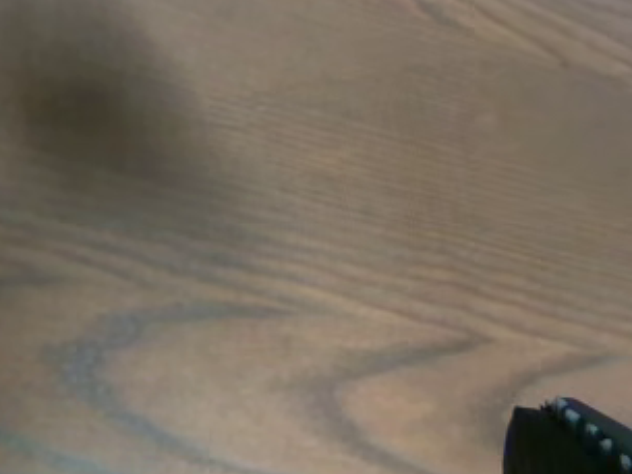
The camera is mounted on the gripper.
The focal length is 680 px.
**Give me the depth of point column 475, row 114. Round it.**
16 inches

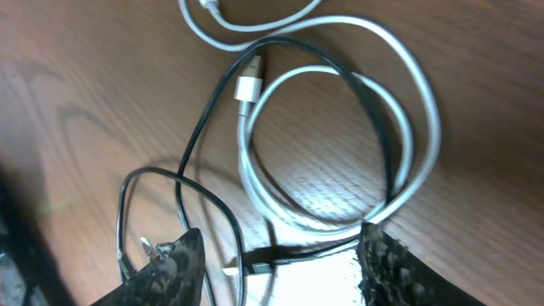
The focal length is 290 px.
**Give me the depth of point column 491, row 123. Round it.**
4 inches

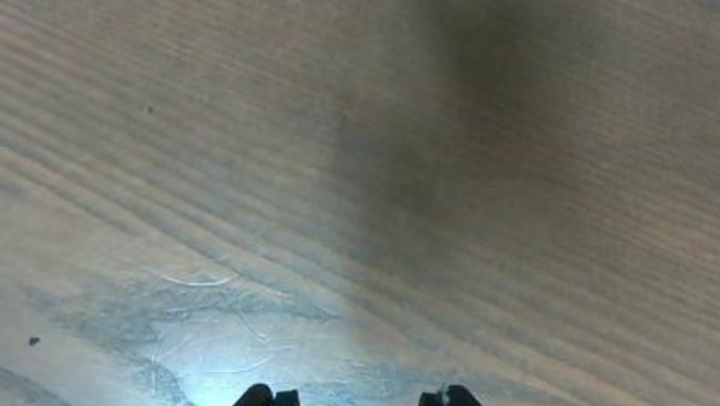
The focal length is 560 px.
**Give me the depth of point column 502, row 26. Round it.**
9 inches

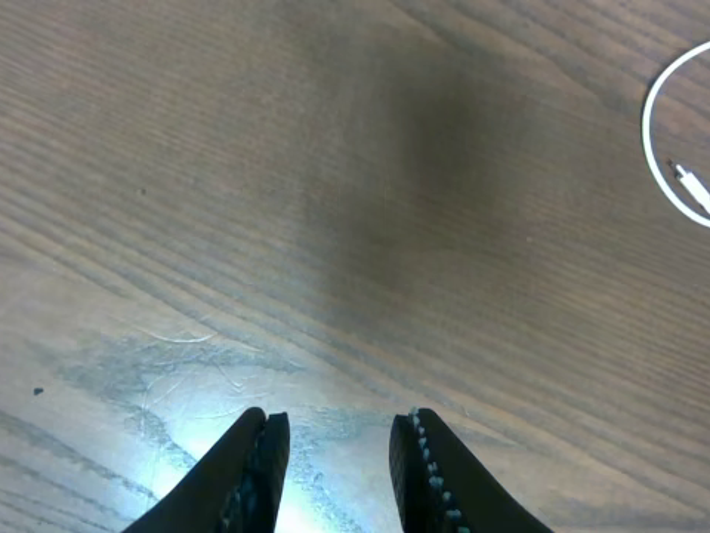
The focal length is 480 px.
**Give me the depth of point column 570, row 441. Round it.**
9 inches

